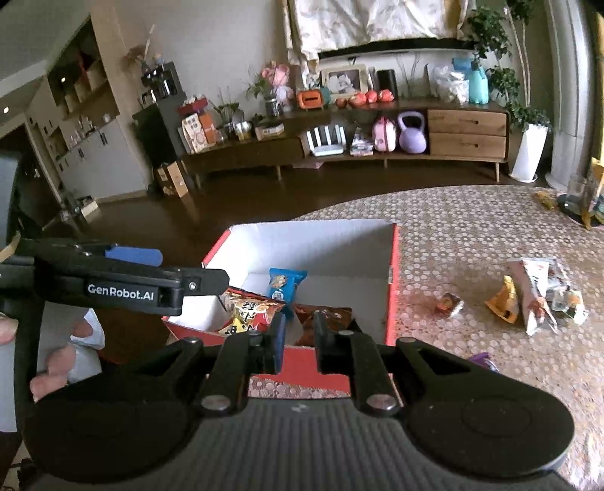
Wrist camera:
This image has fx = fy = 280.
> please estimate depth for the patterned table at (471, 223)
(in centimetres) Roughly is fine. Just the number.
49
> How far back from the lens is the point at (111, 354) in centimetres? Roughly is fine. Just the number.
110
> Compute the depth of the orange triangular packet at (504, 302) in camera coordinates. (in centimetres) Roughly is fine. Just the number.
31
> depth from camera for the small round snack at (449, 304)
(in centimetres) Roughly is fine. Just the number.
34
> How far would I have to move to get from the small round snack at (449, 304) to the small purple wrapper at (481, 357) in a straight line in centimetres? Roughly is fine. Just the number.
9
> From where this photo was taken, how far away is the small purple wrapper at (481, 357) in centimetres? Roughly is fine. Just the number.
28
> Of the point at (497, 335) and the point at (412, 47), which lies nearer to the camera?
point at (497, 335)
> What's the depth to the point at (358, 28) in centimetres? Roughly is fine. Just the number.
133
